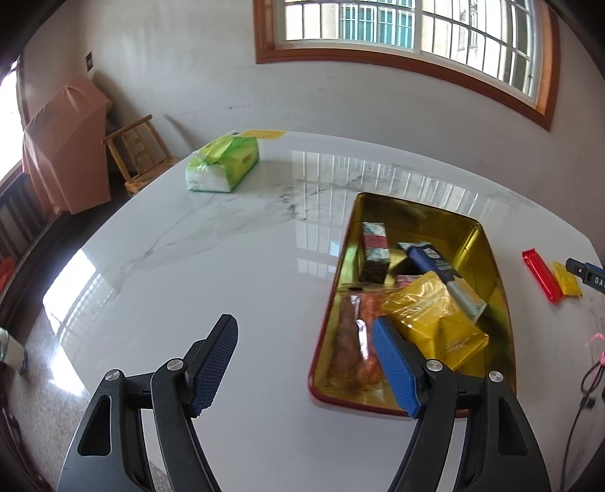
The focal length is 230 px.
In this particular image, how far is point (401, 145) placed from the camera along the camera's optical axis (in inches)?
37.94

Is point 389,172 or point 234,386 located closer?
point 234,386

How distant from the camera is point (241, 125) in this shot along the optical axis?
3.741ft

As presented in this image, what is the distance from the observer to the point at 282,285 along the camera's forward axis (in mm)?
245

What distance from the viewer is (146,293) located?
23.6 cm

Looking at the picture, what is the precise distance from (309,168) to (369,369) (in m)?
0.376

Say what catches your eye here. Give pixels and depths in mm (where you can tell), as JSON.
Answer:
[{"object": "small carton", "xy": [374, 257], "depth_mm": 216}, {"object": "gold tin", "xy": [491, 265], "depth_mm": 198}, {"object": "clear-wrapped orange snack", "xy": [355, 348]}, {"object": "crinkled yellow bag", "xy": [430, 318], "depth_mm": 164}, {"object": "blue pack", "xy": [438, 265], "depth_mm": 217}]

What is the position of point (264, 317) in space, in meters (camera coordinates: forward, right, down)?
(0.220, -0.038, 0.061)

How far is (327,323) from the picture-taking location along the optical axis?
0.535ft

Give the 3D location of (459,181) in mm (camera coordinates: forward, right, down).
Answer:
(412, 348, -164)

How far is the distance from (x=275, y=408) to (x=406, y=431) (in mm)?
113

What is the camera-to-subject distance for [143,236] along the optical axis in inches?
12.04

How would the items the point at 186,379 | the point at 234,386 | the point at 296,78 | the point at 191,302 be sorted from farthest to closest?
the point at 296,78 → the point at 191,302 → the point at 234,386 → the point at 186,379

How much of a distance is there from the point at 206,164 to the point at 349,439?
40.7 cm

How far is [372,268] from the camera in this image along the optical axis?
0.726ft

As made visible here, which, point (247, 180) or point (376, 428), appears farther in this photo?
point (247, 180)

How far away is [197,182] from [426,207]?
1.192 feet

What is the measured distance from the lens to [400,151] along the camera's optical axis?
495 millimetres
